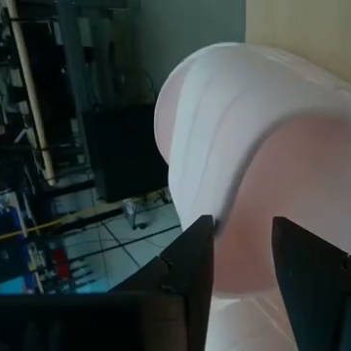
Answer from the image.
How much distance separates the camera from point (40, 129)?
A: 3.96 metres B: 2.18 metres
B

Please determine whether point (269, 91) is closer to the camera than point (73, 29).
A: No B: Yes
B

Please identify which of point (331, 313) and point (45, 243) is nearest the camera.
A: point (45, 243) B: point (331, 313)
B

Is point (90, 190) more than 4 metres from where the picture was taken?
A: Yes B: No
B

